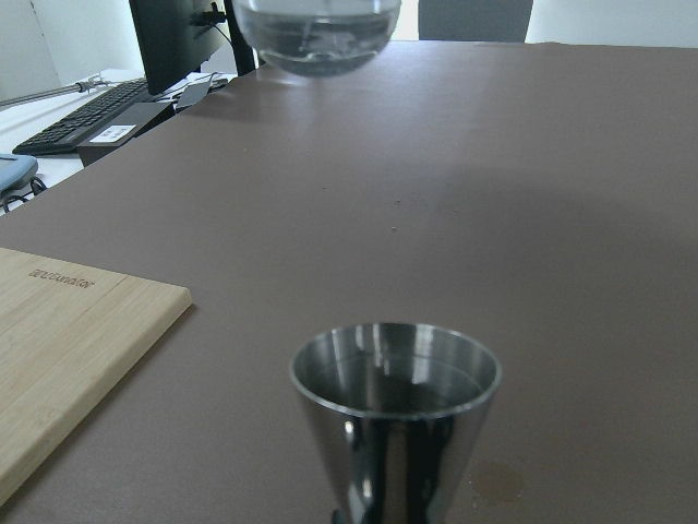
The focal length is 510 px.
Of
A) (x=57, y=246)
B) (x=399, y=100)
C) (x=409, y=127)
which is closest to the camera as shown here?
(x=57, y=246)

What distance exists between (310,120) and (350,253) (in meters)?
0.385

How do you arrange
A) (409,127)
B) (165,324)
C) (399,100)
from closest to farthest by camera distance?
(165,324) → (409,127) → (399,100)

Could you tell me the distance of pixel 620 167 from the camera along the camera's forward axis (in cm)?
61.2

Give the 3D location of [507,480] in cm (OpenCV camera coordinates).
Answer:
(9.1, 12.5, 29.3)

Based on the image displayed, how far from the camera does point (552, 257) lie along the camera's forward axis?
47.0cm

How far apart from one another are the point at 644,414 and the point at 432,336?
0.261 metres

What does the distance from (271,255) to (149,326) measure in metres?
0.140

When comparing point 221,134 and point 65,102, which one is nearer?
point 221,134

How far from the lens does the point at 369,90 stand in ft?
3.006

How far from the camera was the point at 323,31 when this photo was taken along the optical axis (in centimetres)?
15.2

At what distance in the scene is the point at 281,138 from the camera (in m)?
0.746

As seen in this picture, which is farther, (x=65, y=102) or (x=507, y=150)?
(x=65, y=102)

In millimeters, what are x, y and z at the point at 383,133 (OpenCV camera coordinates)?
(49, -191, 740)

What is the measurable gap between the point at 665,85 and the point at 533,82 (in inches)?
8.41

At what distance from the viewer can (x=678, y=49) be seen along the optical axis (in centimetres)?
104.5

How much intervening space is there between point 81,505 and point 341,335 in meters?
0.249

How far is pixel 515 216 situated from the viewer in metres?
0.532

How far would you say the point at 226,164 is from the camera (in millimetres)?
678

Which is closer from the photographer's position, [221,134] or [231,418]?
[231,418]

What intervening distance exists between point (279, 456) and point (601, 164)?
52.9cm

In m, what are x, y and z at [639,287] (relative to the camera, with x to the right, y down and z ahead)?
(0.245, 0.019, 0.427)

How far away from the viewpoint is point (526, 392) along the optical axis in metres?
0.344
